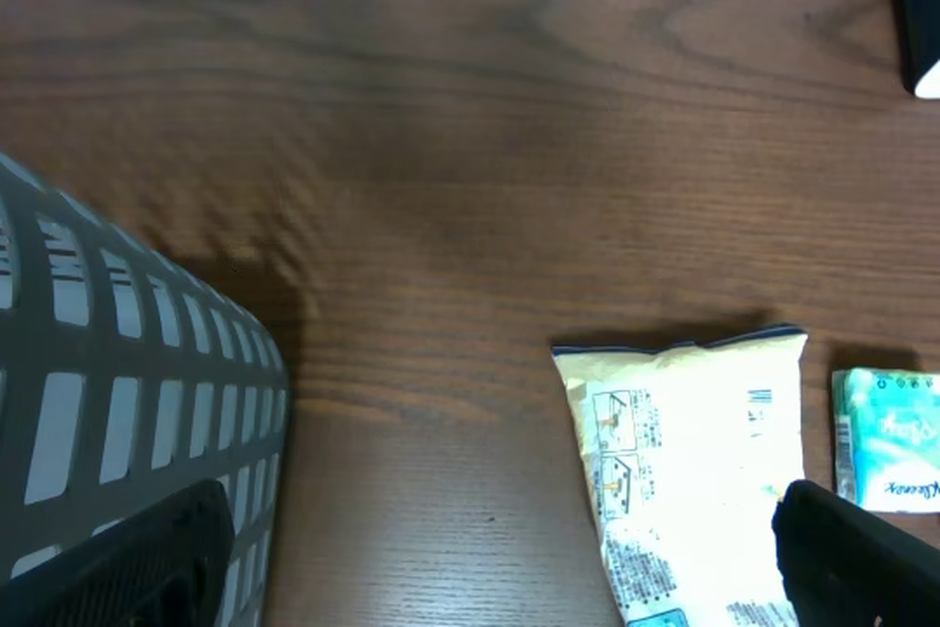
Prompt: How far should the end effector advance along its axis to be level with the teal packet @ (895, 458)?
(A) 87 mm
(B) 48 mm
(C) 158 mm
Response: C

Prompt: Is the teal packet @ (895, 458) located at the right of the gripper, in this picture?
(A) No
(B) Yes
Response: B

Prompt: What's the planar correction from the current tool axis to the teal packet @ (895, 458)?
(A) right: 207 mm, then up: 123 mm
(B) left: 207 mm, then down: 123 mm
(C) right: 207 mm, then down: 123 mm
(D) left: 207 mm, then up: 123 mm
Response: C

